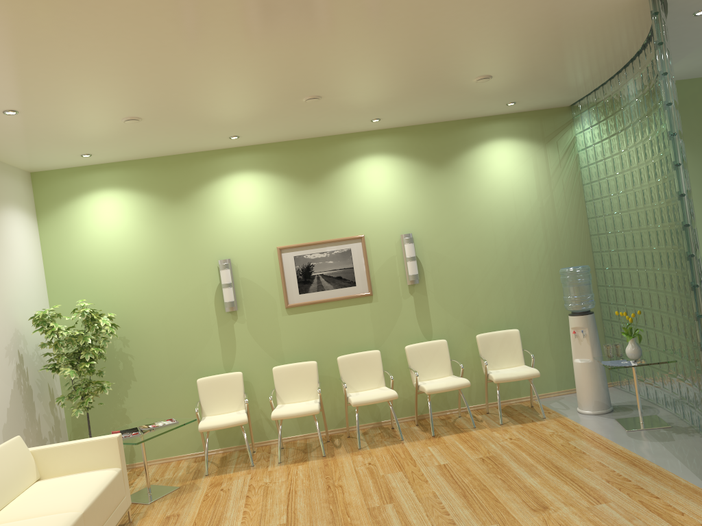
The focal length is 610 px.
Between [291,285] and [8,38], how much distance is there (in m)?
4.00

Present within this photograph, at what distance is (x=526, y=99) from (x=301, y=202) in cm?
268

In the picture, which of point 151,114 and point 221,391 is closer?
point 151,114

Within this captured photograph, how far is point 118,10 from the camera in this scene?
3.18 m

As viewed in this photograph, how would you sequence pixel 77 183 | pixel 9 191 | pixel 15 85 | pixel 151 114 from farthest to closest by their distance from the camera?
pixel 77 183, pixel 9 191, pixel 151 114, pixel 15 85

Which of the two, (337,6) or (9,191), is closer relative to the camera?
(337,6)

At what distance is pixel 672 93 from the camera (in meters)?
3.94

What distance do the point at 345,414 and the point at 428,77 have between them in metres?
3.76

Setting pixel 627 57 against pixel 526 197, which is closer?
pixel 627 57

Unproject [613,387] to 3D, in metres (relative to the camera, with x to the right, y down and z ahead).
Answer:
(3.07, 1.46, 7.13)

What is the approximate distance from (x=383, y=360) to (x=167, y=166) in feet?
10.7

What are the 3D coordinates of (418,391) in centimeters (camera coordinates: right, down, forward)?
(77, 147, 695)

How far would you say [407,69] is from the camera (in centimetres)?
489

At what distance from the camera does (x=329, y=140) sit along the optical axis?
691cm

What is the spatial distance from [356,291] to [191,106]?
283 centimetres

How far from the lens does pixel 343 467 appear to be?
18.6 feet

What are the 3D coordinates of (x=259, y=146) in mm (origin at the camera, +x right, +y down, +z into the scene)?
(-1028, -1306, 6832)

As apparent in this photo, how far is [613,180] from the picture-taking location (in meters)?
6.41

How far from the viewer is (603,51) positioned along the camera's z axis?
17.0 ft

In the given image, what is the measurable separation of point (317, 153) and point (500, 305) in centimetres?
274

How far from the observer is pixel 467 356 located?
7.01m

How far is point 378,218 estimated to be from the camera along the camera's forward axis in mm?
6943

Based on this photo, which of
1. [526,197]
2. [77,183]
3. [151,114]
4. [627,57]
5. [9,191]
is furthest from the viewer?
[526,197]
